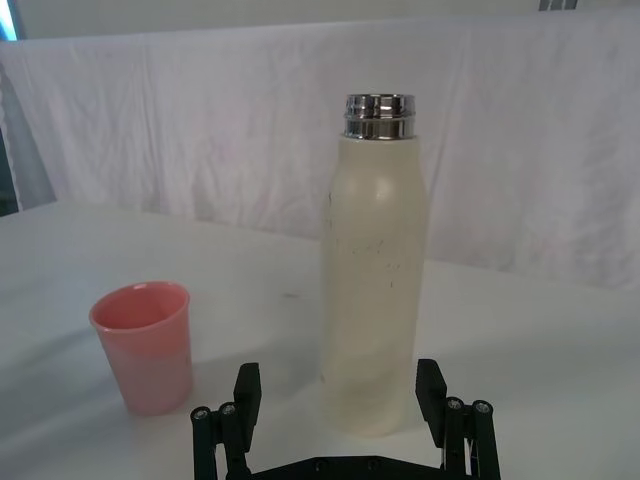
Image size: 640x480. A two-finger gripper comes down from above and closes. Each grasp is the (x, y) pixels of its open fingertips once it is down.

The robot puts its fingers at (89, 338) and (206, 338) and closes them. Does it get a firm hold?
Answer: Yes

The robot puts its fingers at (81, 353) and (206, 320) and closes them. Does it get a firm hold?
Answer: Yes

